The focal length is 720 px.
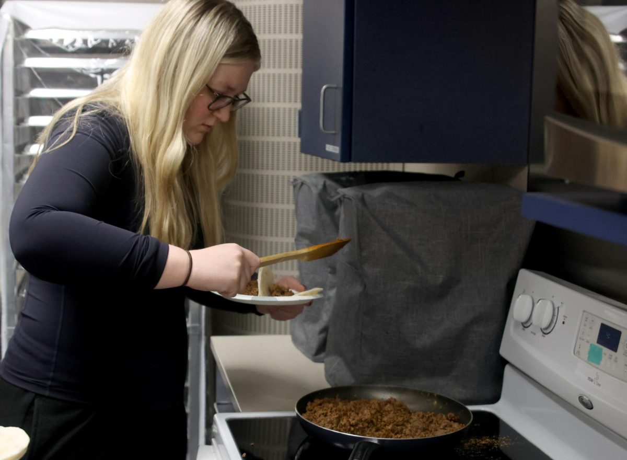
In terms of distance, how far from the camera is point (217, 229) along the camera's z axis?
1553 mm

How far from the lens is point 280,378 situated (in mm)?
1604

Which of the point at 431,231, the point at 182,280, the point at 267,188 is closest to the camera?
the point at 182,280

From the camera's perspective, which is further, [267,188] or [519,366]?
[267,188]

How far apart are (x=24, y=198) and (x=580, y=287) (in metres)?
0.91

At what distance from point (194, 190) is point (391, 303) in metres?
0.49

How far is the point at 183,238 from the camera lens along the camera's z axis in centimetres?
140

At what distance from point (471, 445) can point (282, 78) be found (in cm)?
139

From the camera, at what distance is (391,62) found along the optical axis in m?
1.35

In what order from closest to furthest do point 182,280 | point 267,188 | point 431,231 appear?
point 182,280 → point 431,231 → point 267,188

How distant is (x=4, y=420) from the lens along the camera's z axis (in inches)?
51.2

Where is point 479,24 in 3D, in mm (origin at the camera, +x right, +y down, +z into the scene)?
(312, -386, 1349)

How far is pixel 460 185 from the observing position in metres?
1.41

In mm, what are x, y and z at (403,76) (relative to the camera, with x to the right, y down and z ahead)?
(169, -288, 1351)

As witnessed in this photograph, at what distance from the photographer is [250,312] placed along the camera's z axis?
1.63m

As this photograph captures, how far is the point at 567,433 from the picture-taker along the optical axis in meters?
1.18

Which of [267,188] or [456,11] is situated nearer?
[456,11]

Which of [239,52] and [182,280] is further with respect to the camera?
[239,52]

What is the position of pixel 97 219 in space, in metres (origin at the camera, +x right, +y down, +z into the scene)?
(-0.35, -0.02, 1.17)

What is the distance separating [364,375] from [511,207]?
42 centimetres

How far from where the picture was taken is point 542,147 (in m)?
1.40

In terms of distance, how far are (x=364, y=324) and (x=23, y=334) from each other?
64 centimetres

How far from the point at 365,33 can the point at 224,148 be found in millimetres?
457
